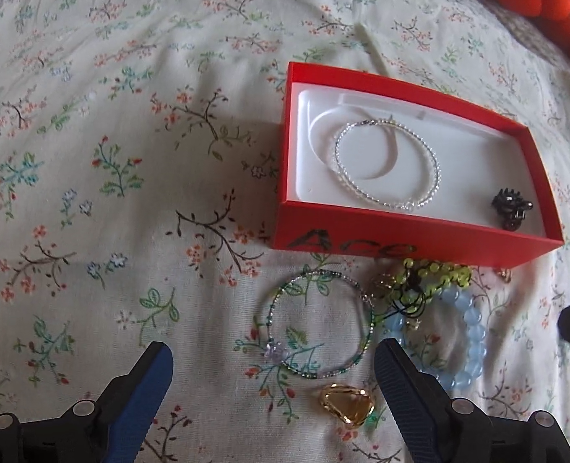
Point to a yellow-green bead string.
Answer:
(434, 277)

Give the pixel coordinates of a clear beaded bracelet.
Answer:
(388, 163)

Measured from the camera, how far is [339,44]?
0.877ft

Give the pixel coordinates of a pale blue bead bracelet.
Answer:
[459,334]

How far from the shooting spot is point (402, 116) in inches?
6.85

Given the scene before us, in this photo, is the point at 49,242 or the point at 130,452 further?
the point at 49,242

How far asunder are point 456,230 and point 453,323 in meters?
0.068

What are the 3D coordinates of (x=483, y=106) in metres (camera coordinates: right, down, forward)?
(0.206, -0.134, 0.252)

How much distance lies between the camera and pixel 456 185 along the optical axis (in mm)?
161

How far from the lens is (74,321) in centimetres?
13.1

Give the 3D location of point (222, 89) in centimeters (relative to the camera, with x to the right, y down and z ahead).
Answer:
(-4.5, -10.6, 20.7)

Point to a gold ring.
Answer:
(346, 406)

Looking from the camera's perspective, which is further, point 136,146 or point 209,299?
point 136,146

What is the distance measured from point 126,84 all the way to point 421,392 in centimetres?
26.4

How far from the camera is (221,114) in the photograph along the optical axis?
7.77 inches

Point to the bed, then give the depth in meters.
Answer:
(106, 141), 0.177 meters

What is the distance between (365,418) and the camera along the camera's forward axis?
12.9 cm

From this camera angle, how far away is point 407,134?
171 millimetres

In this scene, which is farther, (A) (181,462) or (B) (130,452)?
(A) (181,462)

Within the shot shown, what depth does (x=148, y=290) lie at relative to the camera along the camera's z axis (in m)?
0.147

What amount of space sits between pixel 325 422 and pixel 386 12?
0.424m

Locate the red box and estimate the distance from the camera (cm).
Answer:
[400,243], 15.2 cm

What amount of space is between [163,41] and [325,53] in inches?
5.91
